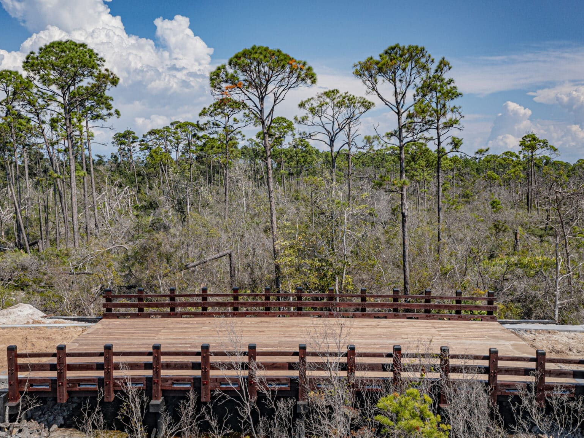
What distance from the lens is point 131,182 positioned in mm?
59717

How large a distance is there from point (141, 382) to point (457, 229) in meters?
27.2

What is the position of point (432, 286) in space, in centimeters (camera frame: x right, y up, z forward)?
(784, -377, 2427)

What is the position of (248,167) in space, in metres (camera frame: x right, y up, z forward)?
(-6.33, 7.47, 62.56)

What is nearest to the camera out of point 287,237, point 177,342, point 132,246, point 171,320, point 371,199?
point 177,342

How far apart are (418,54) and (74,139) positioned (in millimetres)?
27815

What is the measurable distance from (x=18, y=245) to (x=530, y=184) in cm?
5084

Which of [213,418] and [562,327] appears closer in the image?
[213,418]

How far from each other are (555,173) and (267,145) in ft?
149

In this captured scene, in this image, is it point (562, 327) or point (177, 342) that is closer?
point (177, 342)

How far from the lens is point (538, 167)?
6364 centimetres

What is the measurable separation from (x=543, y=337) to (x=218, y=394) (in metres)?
10.3

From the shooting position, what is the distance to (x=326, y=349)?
1105 centimetres

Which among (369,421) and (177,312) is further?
(177,312)

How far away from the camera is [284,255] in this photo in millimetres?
21434

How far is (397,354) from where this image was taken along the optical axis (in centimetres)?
969

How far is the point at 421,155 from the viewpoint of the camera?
1611 inches

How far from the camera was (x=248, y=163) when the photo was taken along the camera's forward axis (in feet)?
208

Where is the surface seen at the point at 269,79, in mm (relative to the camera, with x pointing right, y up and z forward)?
(-1154, 7136, 22000)

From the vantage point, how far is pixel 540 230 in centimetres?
3961

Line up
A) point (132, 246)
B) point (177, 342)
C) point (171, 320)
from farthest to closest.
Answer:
point (132, 246) → point (171, 320) → point (177, 342)

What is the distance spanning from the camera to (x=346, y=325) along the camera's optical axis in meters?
13.5

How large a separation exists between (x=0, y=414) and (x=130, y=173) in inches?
2119
